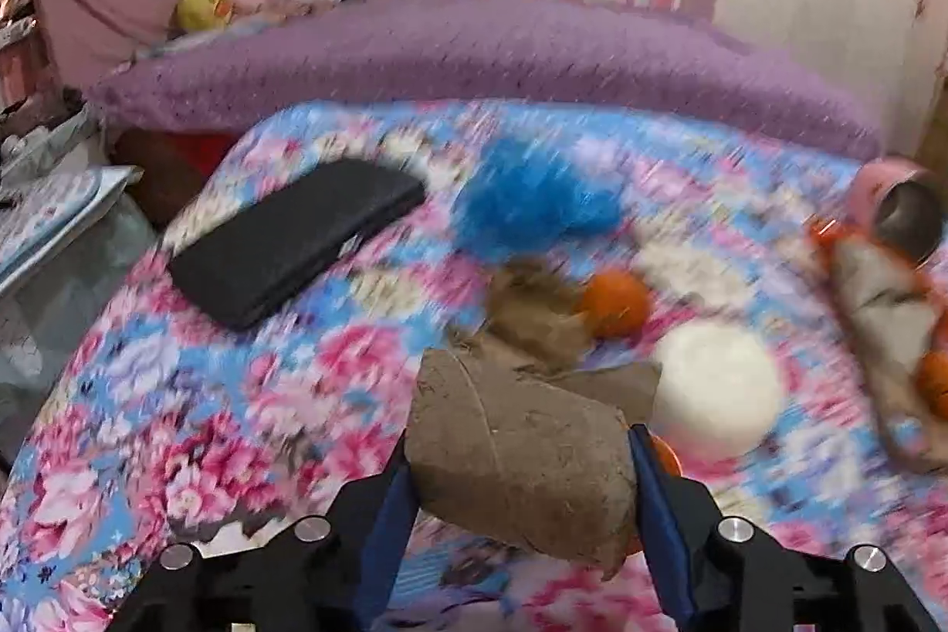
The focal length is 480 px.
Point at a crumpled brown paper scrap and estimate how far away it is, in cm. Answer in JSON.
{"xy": [523, 457], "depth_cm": 10.2}
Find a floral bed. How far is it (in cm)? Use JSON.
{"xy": [137, 449], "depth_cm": 13.5}
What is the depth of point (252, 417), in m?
0.158
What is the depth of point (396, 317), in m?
0.205
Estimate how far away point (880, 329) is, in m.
0.201
